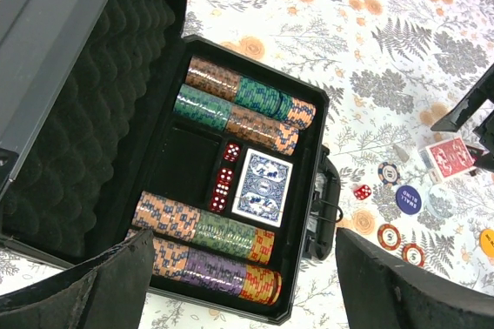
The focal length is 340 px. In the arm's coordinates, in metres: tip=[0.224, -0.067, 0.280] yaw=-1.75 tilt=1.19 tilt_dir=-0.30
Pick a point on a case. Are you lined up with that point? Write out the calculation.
Case: pixel (50, 146)
Going straight down, the gripper lands at: (179, 275)
Offset right in the image ≈ -0.100 m
Offset up in the image ≈ 0.061 m
Image right, in the arm's axes = (cos(yaw), sin(yaw)) = (cos(-1.75), sin(-1.75)) = (-0.178, -0.984)
Image up, in the arm's axes = (-sin(yaw), cos(yaw)) = (0.984, -0.178)
Move = offset right * image right + offset up * image up = -0.100 * (-0.178, -0.984) + 0.061 * (0.984, -0.178) = (0.078, 0.088) m
Target = tip + move = (0.224, -0.067) + (0.078, 0.088) = (0.302, 0.021) m
Distance to move = sqrt(0.078^2 + 0.088^2) = 0.118 m
Lined up (within 0.02 m)? 0.118 >= 0.02, so no
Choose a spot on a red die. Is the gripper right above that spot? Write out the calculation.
Red die: pixel (363, 191)
Going straight down, the gripper lands at: (179, 275)
Offset right in the image ≈ 0.273 m
Offset up in the image ≈ 0.132 m
Image right, in the arm's axes = (cos(yaw), sin(yaw)) = (cos(-1.75), sin(-1.75)) = (-0.178, -0.984)
Image up, in the arm's axes = (-sin(yaw), cos(yaw)) = (0.984, -0.178)
Move = offset right * image right + offset up * image up = 0.273 * (-0.178, -0.984) + 0.132 * (0.984, -0.178) = (0.081, -0.292) m
Target = tip + move = (0.224, -0.067) + (0.081, -0.292) = (0.305, -0.359) m
Distance to move = sqrt(0.081^2 + (-0.292)^2) = 0.303 m
Lined up (within 0.02 m)? 0.303 >= 0.02, so no
